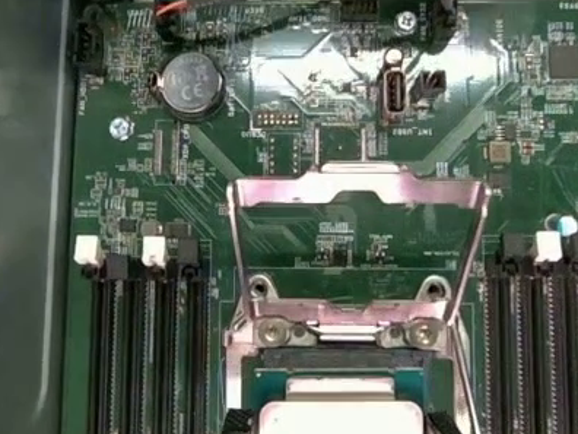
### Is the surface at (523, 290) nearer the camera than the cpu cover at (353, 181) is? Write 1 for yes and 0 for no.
0

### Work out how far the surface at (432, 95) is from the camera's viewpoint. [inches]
7 inches

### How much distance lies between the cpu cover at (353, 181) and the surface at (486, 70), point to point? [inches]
3 inches

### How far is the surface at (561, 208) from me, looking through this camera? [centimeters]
18 centimeters

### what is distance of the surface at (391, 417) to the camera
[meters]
0.14 meters

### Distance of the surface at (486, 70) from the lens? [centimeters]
19 centimeters

